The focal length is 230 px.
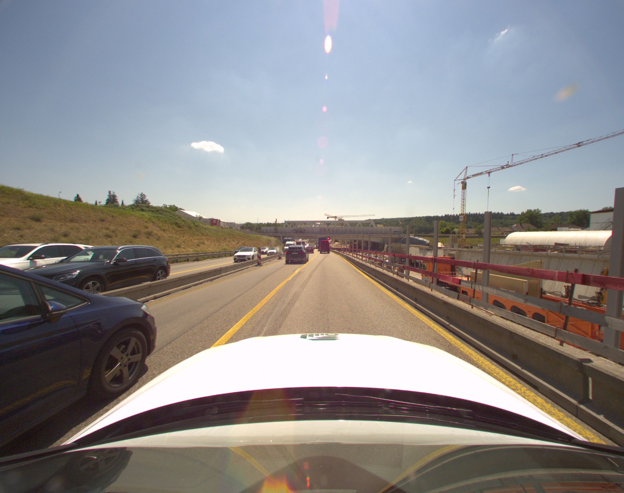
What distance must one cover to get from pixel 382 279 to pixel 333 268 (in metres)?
6.83

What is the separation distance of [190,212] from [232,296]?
72320mm

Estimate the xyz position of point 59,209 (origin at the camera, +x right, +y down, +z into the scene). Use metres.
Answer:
(-23.80, -3.26, 21.63)

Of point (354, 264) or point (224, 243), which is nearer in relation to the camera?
point (354, 264)

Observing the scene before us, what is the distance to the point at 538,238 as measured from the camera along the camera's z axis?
64061mm

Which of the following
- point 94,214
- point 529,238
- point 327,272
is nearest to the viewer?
point 327,272

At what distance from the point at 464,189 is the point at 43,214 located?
8652 cm

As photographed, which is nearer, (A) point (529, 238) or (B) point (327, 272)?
(B) point (327, 272)

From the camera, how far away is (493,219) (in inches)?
460

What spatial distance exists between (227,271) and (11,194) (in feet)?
71.4

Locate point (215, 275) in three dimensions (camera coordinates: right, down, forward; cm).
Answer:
(-491, 145, 1135)

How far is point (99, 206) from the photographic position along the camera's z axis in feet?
91.4

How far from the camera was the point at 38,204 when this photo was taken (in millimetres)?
20078

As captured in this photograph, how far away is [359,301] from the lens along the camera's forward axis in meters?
6.33

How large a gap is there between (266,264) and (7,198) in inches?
821

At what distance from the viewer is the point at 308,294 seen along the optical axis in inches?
284

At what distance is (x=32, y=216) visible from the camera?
1815 cm

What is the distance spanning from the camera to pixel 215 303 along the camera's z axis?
624cm

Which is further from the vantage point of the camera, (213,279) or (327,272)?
(327,272)

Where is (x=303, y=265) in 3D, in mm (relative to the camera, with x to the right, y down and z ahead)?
(-944, 1562, 17852)

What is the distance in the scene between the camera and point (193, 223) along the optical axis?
44942 millimetres

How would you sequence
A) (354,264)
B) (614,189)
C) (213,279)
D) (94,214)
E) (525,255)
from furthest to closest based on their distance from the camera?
(525,255) → (94,214) → (354,264) → (213,279) → (614,189)

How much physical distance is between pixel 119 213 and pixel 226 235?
970 inches
